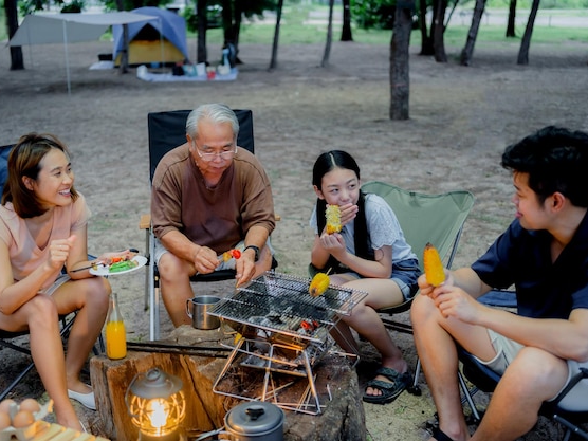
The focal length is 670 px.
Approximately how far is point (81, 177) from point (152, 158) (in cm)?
365

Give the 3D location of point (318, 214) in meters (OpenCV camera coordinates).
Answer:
(0.13, -0.03, 3.50)

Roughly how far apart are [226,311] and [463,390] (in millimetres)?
1121

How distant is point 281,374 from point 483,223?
12.1ft

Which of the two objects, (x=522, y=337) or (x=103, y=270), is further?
(x=103, y=270)

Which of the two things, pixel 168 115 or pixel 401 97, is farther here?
pixel 401 97

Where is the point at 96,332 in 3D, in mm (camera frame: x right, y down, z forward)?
(-972, 552, 3300)

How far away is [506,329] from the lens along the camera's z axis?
7.99 feet

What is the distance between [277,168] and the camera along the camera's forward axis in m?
8.08

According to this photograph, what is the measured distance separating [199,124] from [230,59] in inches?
684

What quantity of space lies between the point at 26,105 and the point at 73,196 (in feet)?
37.6

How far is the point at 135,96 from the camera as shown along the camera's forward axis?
49.1ft

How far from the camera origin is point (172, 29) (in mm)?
20662

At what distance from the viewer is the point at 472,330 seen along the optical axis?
2670mm

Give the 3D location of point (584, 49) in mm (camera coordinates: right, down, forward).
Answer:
(11055, -6526, 25803)

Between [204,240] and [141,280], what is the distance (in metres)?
1.29

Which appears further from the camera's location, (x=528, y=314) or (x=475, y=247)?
(x=475, y=247)

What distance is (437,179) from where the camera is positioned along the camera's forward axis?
7499 millimetres

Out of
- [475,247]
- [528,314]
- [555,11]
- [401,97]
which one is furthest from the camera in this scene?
[555,11]

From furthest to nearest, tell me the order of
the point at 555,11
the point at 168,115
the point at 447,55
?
1. the point at 555,11
2. the point at 447,55
3. the point at 168,115

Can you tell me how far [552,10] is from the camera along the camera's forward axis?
141 ft

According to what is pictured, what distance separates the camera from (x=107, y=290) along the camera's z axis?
129 inches

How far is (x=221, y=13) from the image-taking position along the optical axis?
22574 mm
